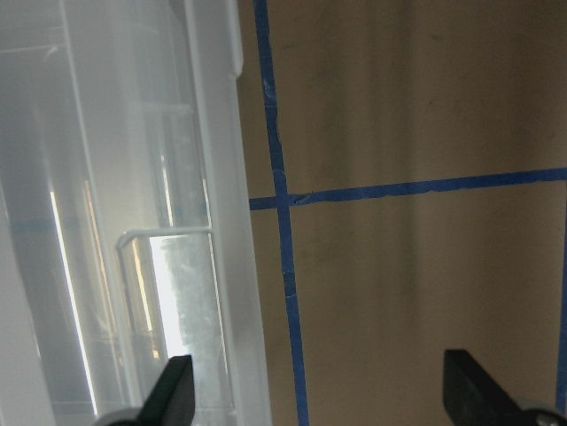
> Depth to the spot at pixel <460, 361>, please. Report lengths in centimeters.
Estimated at 13 cm.
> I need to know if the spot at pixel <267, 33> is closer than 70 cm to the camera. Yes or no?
Yes.
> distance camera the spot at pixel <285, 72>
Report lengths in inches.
Estimated at 12 in.
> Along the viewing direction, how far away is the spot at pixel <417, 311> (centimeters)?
About 36 cm.
